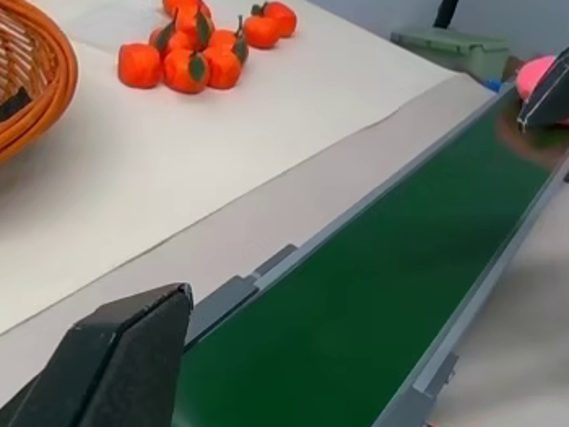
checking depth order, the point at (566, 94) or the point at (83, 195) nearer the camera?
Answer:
The point at (566, 94)
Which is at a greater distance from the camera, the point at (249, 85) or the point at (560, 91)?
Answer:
The point at (249, 85)
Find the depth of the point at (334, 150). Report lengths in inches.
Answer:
21.5 inches
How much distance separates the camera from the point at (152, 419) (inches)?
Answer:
3.2 inches
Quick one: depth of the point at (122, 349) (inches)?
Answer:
2.9 inches
